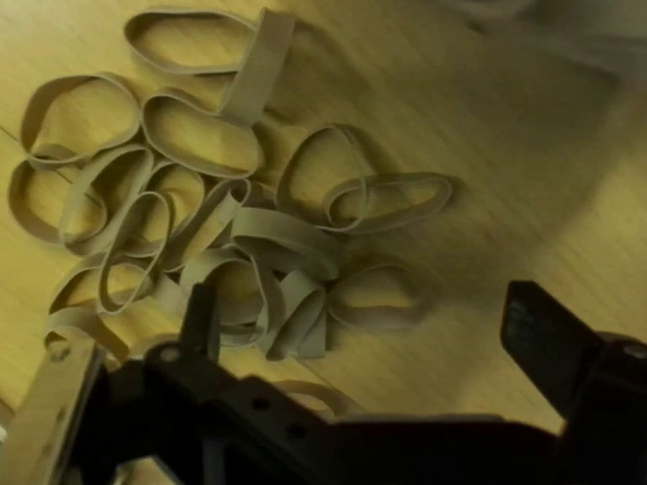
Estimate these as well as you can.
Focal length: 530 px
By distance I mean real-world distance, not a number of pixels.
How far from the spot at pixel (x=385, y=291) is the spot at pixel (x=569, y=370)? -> 12.8 cm
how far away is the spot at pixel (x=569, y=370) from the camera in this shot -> 13.3 cm
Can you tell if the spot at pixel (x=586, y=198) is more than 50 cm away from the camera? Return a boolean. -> False
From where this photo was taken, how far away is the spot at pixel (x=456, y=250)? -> 25.3 cm
